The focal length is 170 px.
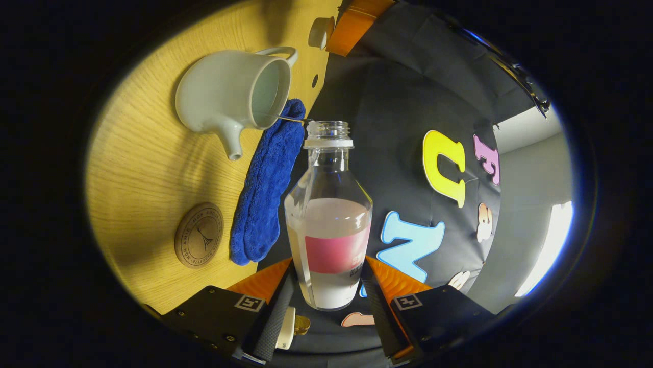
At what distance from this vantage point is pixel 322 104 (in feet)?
1.830

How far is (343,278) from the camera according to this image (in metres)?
0.097

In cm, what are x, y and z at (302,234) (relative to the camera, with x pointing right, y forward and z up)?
(-1.3, 8.4, -2.8)

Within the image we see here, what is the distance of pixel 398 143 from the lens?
0.557m

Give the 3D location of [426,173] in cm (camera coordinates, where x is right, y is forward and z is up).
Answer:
(38.9, 55.2, 6.7)

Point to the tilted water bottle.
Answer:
(329, 214)

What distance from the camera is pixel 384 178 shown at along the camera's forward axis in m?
0.542

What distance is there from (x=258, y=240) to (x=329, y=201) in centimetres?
22.7

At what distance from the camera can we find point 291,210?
0.290 feet

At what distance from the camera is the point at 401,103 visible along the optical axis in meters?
0.591

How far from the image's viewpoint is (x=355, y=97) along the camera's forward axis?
1.897ft

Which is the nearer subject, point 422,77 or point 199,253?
point 199,253

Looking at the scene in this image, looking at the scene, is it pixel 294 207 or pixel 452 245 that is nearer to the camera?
pixel 294 207

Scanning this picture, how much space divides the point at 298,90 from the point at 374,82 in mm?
521

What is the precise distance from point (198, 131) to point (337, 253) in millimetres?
139

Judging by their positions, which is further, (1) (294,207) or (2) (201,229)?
(2) (201,229)

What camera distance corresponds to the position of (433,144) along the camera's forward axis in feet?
1.841

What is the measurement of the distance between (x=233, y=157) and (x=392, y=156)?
0.567m
